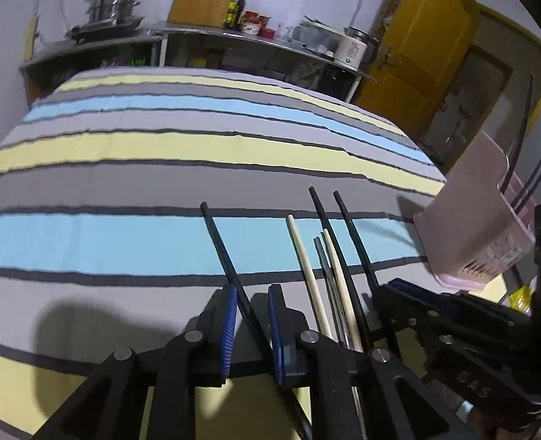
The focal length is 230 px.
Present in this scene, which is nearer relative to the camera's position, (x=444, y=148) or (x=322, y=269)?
(x=322, y=269)

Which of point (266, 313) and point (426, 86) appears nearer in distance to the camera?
point (266, 313)

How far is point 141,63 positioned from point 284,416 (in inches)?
46.51

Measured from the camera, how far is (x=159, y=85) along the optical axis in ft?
0.896

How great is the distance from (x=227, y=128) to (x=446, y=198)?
246mm

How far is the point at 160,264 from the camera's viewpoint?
0.121m

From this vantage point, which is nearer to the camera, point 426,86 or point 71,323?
point 71,323

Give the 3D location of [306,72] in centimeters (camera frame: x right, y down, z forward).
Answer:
(23.9, -93.1, 126.1)

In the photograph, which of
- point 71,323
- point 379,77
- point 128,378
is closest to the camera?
point 128,378

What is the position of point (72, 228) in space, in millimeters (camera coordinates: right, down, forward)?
(-128, 4, 111)

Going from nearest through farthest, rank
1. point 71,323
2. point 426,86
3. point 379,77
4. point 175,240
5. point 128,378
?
point 128,378 → point 71,323 → point 175,240 → point 379,77 → point 426,86

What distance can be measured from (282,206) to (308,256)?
0.045m

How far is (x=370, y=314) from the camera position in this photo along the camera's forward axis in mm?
142

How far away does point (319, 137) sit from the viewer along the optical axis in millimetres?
281

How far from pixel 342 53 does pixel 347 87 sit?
243 millimetres

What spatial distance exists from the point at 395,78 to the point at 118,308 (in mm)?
1693

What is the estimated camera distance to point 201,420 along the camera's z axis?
76mm

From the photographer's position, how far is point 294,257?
15.4 cm

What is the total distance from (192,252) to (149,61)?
105.5 cm

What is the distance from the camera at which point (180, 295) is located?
4.51 inches

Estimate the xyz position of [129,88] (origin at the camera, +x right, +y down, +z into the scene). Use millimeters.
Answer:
(-195, -190, 248)

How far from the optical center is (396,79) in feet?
3.815

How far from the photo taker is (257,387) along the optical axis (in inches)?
3.77
